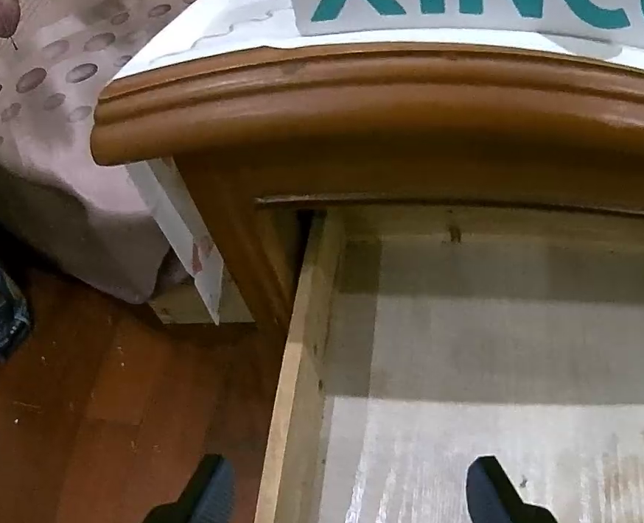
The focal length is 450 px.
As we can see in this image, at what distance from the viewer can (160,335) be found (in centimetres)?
71.2

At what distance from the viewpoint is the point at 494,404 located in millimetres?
273

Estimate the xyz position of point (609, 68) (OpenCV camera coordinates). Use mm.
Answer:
(92, -69, 119)

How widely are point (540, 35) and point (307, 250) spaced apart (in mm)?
200

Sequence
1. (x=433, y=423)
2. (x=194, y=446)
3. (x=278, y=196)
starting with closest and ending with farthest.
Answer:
(x=278, y=196)
(x=433, y=423)
(x=194, y=446)

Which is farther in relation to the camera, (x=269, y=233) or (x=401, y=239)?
(x=401, y=239)

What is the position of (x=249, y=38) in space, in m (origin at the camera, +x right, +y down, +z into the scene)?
(-0.029, -0.087, 0.159)

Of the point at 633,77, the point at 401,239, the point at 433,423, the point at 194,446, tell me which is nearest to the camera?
the point at 633,77

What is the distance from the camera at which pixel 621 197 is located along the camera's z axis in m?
0.175

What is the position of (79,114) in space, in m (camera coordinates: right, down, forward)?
(-0.318, -0.205, 0.516)

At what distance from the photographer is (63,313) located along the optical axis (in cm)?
79.5

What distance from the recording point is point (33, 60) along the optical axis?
1.535 ft

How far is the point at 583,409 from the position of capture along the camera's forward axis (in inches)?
10.11

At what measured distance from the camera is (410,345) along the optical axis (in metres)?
0.312

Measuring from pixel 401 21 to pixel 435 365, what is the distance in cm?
22.8

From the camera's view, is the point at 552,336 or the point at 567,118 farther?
the point at 552,336

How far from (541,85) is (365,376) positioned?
22.8 centimetres

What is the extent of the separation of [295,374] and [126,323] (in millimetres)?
603

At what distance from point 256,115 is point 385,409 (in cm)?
21.1

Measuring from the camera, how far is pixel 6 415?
2.177 feet

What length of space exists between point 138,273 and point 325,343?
0.381 meters

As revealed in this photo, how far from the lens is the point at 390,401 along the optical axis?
0.288 m

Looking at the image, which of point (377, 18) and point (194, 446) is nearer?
point (377, 18)
